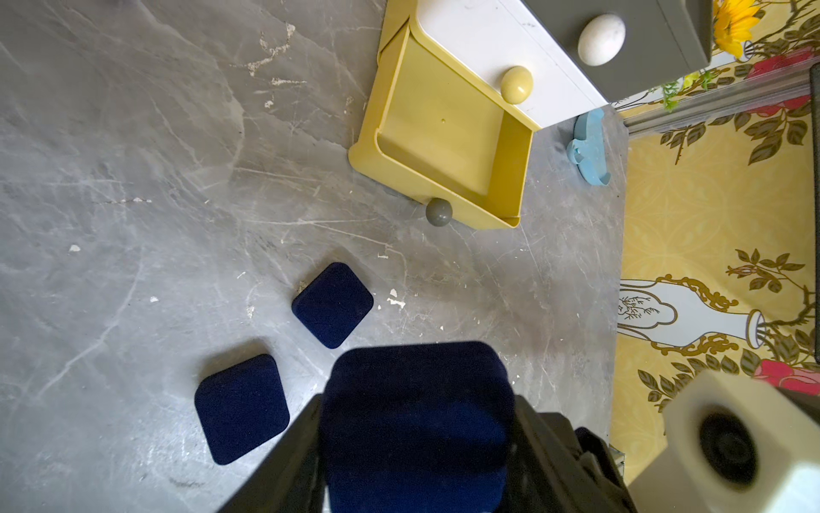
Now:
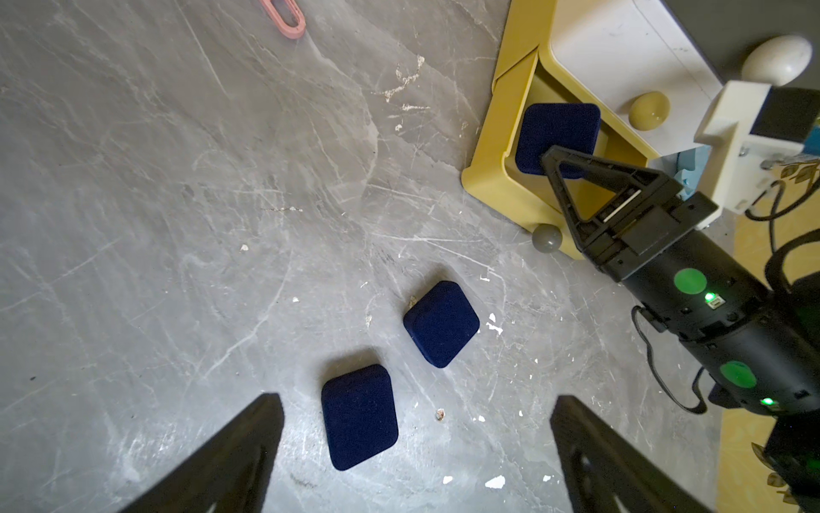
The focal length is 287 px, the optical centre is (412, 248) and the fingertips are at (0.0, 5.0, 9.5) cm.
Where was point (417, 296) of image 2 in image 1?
[307, 281]
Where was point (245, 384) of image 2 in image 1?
[97, 397]
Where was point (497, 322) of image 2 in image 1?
[399, 296]
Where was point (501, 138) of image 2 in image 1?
[377, 114]
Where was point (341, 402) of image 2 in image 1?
[216, 398]
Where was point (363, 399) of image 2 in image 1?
[243, 392]
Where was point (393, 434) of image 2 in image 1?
[282, 420]
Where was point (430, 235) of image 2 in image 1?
[317, 217]
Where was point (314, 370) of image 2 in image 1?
[188, 370]
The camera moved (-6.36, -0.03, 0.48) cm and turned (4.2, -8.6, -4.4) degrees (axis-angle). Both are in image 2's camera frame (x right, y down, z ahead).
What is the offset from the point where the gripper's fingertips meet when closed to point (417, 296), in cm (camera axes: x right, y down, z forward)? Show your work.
In image 1: (307, 281)
Lens distortion: small
Corrected for the turn = (307, 281) rotated by (-4.2, 8.6, 4.4) degrees = (350, 294)
Disparity in x = 350 − 417 = -67 px
Pixels from centre = 350 − 412 = -62 px
Depth = (focal length × move right − pixels from centre × move ahead) / disparity = (287 × (-6.36) − (-62) × 0.48) / (-67) = (-1825.32 − (-29.76)) / (-67) = -1795.56 / (-67) = 26.8 cm
Right of the camera ≈ 0.5 cm
Down from the camera ≈ 4.2 cm
Offset = (right, down, depth) − fingertips = (0.5, 4.2, 26.8) − (0.0, 5.0, 9.5) = (0.5, -0.8, 17.3) cm
Between the fingers? no
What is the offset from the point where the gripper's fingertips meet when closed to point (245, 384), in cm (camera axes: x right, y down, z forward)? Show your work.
In image 1: (97, 397)
Lens distortion: small
Corrected for the turn = (97, 397) rotated by (-4.2, 8.6, 4.4) degrees = (161, 381)
Disparity in x = 161 − 245 = -84 px
Pixels from centre = 161 − 412 = -251 px
Depth = (focal length × move right − pixels from centre × move ahead) / disparity = (287 × (-6.36) − (-251) × 0.48) / (-84) = (-1825.32 − (-120.48)) / (-84) = -1704.84 / (-84) = 20.3 cm
Right of the camera ≈ -11.8 cm
Down from the camera ≈ 9.1 cm
Offset = (right, down, depth) − fingertips = (-11.8, 9.1, 20.3) − (0.0, 5.0, 9.5) = (-11.8, 4.1, 10.8) cm
Between the fingers? no
